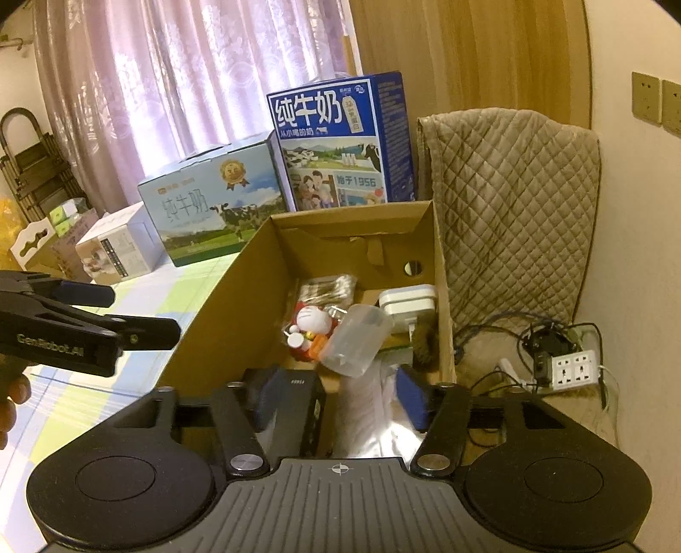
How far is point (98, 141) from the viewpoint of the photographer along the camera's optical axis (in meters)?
1.263

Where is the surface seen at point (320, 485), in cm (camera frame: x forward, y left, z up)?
(5.1, 0.4, -3.5)

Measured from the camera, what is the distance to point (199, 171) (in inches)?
19.35

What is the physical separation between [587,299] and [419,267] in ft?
1.800

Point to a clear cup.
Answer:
(358, 340)

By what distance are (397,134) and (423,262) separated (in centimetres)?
21.0

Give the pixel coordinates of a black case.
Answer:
[296, 404]

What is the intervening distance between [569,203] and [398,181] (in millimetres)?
389

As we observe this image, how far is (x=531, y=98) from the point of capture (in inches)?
17.99

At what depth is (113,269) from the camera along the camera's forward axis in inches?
23.58

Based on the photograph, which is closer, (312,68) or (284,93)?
(284,93)

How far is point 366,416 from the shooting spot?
0.800ft

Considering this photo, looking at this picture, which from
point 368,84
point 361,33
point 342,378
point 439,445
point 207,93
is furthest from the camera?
point 207,93

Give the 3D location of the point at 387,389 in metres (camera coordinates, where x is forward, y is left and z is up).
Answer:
(0.256, -0.040, -0.079)

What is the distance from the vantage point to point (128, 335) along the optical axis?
5.24 inches

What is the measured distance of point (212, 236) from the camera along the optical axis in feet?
1.897

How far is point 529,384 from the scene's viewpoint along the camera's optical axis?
0.549 m

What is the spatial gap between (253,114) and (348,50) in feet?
2.376

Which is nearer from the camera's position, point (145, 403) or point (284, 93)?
point (145, 403)
